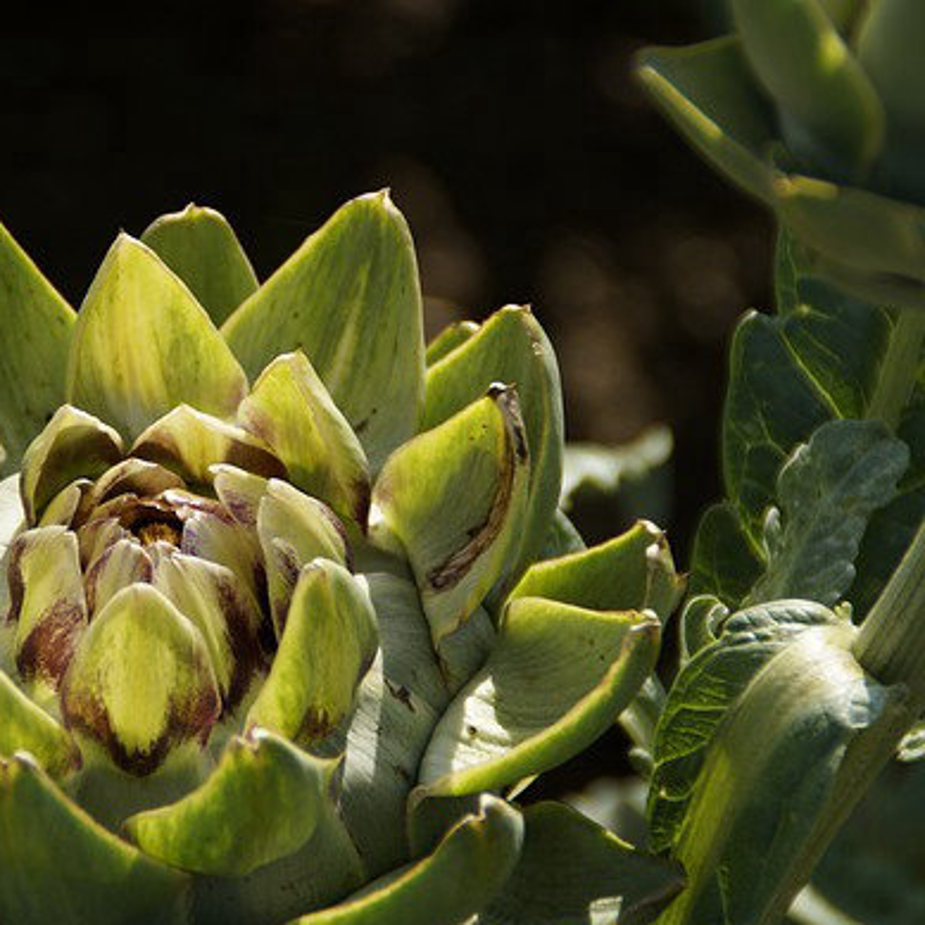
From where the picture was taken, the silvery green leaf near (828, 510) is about 43.4 centimetres away.
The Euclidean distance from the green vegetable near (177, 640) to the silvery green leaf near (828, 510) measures 9.4 centimetres.
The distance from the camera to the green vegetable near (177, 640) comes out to 38.9 centimetres.
